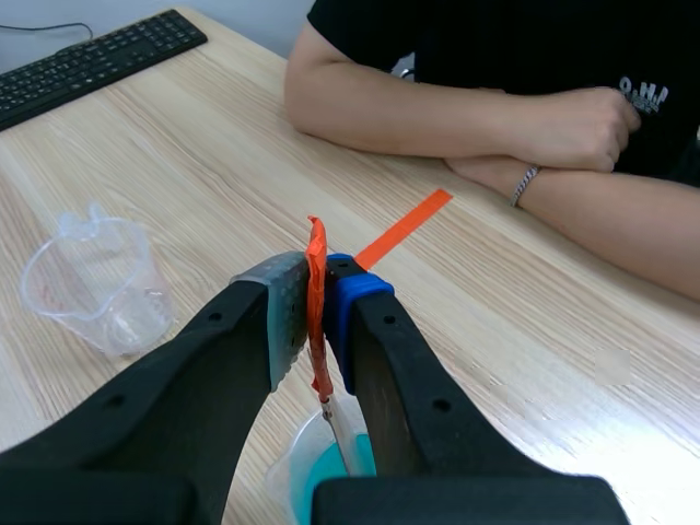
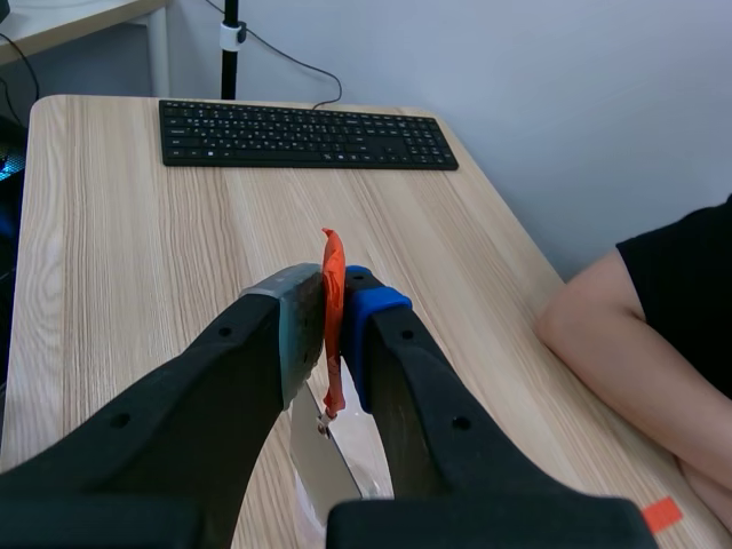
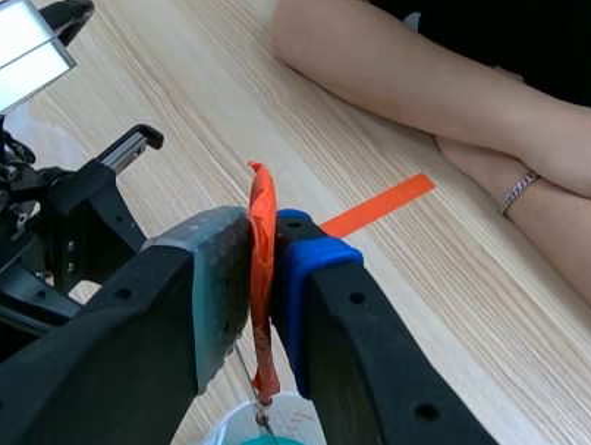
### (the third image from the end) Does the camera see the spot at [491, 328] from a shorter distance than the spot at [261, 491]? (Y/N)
N

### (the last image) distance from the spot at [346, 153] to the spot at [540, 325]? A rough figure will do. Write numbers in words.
nine inches

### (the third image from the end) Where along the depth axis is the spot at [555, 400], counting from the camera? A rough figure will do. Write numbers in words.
thirteen inches

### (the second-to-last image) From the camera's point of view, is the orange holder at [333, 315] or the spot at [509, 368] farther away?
the spot at [509, 368]

